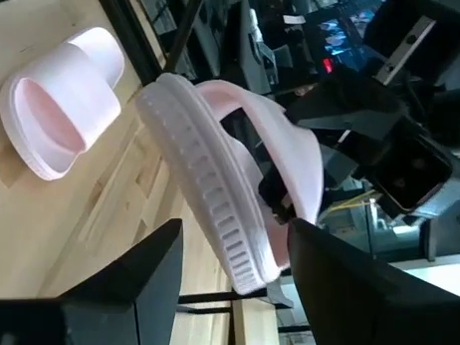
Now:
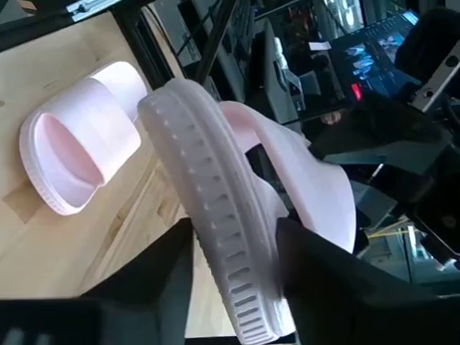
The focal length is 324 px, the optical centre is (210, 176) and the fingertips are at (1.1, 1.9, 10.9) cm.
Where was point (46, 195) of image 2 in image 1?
[29, 160]
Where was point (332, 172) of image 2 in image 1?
[304, 136]
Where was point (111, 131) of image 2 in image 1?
[91, 97]
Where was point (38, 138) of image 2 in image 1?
[18, 102]
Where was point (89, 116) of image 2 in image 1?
[69, 82]
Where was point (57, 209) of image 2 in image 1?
[40, 174]
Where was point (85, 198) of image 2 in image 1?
[67, 164]
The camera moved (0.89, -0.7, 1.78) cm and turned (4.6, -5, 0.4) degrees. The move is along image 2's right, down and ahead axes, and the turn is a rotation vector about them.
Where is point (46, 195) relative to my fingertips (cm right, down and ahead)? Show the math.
In image 1: (29, 160)
Lens distortion: small
Corrected for the turn = (29, 160) rotated by (-4.6, 5, -0.4) degrees = (65, 187)
Disparity in x = 65 - 46 = 19 px
Pixels from centre = 65 - 210 = -145 px
Depth = (focal length × move right - pixels from centre × move ahead) / disparity = (324 × 0.89 - (-145) × 1.78) / 19 = (288.36 - (-258.1)) / 19 = 546.46 / 19 = 28.8 cm
Right of the camera = (x - centre x) × depth / focal length = (46 - 210) × 28.8 / 324 = -14.6 cm
Down from the camera = (y - centre y) × depth / focal length = (195 - 176) × 28.8 / 324 = 1.7 cm
Offset = (right, down, depth) - fingertips = (-14.6, 1.7, 28.8) - (1.1, 1.9, 10.9) = (-15.7, -0.2, 17.9) cm
Would the fingertips close on that exact spot? no
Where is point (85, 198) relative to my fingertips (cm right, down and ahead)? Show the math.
In image 1: (67, 164)
Lens distortion: small
Corrected for the turn = (67, 164) rotated by (-4.6, 5, -0.4) degrees = (100, 191)
Disparity in x = 100 - 85 = 15 px
Pixels from centre = 100 - 210 = -110 px
Depth = (focal length × move right - pixels from centre × move ahead) / disparity = (324 × 0.89 - (-110) × 1.78) / 15 = (288.36 - (-195.8)) / 15 = 484.16 / 15 = 32.3 cm
Right of the camera = (x - centre x) × depth / focal length = (85 - 210) × 32.3 / 324 = -12.5 cm
Down from the camera = (y - centre y) × depth / focal length = (198 - 176) × 32.3 / 324 = 2.2 cm
Offset = (right, down, depth) - fingertips = (-12.5, 2.2, 32.3) - (1.1, 1.9, 10.9) = (-13.6, 0.3, 21.4) cm
Would the fingertips close on that exact spot? no
